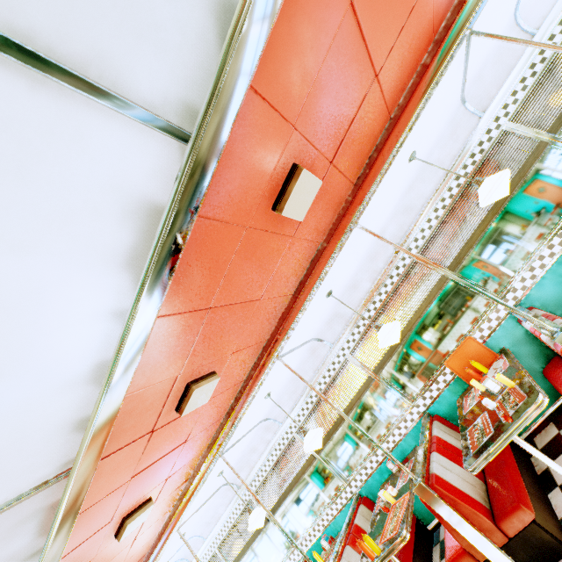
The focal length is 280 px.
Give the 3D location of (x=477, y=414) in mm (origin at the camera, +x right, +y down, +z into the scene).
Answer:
(2249, 1525, 3221)

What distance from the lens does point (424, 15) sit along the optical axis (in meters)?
2.11

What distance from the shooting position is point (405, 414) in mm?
4473

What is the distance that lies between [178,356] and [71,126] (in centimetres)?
166

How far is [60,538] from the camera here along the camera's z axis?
1.85m

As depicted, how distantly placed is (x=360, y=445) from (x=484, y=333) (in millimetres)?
2771

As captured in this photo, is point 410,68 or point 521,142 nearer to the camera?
point 410,68

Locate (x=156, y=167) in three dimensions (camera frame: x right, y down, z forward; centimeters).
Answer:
(-47, -43, 106)

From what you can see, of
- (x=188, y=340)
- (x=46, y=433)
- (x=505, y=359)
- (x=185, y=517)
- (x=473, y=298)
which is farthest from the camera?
(x=185, y=517)

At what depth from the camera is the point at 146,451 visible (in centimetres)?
260

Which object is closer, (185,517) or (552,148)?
(552,148)

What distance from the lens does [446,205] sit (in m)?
4.10

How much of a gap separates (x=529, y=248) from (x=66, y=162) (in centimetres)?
484

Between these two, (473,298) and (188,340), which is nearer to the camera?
(188,340)

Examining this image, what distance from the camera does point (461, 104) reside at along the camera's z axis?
146 inches

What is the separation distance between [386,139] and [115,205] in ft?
8.35

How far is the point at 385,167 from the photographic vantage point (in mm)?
2666

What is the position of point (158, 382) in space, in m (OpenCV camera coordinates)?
(-0.92, 0.76, 2.10)

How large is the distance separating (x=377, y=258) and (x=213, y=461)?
383 centimetres

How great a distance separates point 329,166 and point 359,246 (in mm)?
1790

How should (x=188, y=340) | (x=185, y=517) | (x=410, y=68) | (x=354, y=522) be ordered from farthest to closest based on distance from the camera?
(x=185, y=517), (x=354, y=522), (x=410, y=68), (x=188, y=340)

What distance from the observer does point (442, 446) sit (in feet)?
11.6

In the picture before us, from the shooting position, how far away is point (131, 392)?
1918 mm
